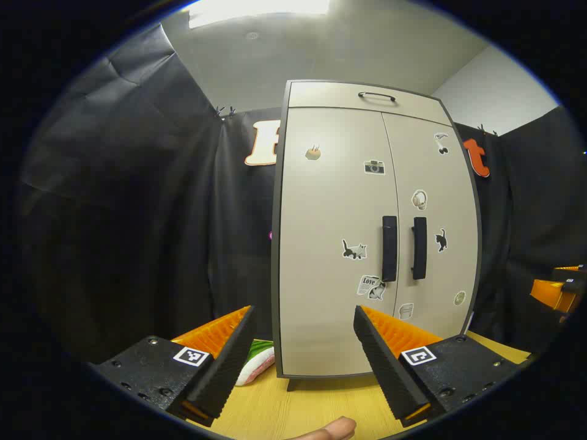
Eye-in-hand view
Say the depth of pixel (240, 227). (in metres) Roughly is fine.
The range from the camera to pixel (240, 227) is 0.81 metres.
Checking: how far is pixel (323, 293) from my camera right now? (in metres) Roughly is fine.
The range from the camera to pixel (323, 293) is 0.36 metres.
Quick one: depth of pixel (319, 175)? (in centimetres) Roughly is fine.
From the lens, pixel (319, 175) is about 39 centimetres away.
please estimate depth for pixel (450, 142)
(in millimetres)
The depth of pixel (450, 142) is 373 millimetres.
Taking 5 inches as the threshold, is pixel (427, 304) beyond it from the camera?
Yes.
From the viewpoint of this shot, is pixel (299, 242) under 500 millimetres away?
Yes.
